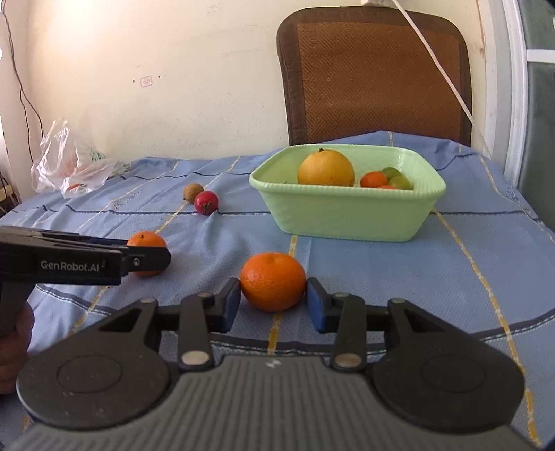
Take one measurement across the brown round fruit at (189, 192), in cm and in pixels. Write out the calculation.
Physical span ≈ 2.7 cm
Edge pixels: (184, 199), (198, 183)
Span in pixels = √((198 − 184)² + (199 − 183)²) = 21 px
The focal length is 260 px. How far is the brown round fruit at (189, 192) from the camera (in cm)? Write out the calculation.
Distance = focal length × physical span ÷ span in pixels = 260 × 2.7 ÷ 21 = 33.4 cm
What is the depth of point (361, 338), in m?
0.064
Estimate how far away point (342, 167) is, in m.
0.256
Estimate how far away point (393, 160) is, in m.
0.304
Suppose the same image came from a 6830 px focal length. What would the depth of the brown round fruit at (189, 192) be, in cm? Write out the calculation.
Distance = focal length × physical span ÷ span in pixels = 6830 × 2.7 ÷ 21 = 878.1 cm
